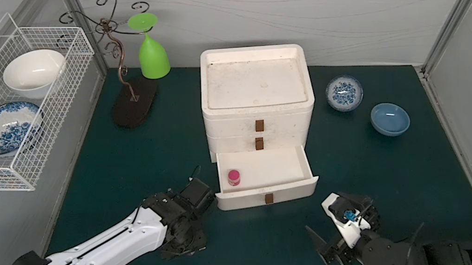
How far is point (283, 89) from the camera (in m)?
0.858
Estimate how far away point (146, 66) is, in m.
0.950
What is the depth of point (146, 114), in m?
1.086
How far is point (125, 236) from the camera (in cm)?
52.6
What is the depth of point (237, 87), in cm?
86.3
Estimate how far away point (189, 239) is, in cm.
70.2
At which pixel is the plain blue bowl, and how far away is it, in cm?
(391, 119), 107.6 cm
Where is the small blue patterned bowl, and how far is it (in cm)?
(345, 93), 113.8 cm
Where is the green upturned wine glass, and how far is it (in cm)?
(153, 62), 94.5 cm
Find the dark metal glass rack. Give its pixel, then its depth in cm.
(129, 109), 110.1 cm
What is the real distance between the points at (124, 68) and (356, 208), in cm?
76.2
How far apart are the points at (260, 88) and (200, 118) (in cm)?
16.8
